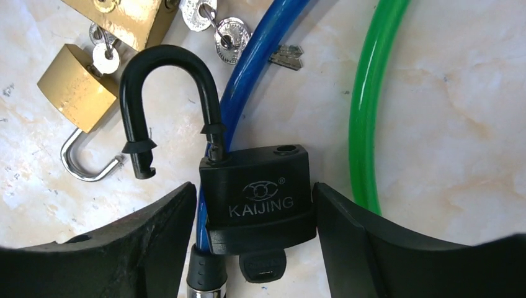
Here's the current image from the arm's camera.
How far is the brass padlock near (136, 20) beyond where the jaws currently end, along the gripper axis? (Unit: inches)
~1.7 inches

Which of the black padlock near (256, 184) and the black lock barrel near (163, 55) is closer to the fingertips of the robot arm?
the black padlock

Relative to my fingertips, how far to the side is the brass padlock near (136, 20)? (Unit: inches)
2.1 inches to the left

